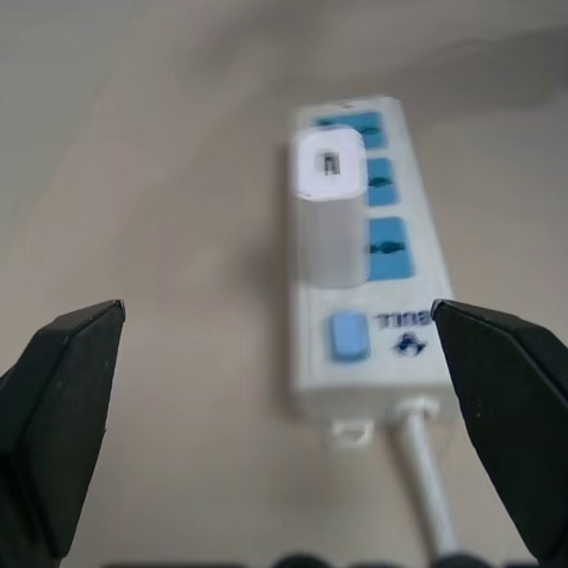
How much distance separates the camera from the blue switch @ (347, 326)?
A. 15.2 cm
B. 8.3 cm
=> A. 15.2 cm
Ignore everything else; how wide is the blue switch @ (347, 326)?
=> 1.2 cm
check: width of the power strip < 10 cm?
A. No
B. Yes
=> B. Yes
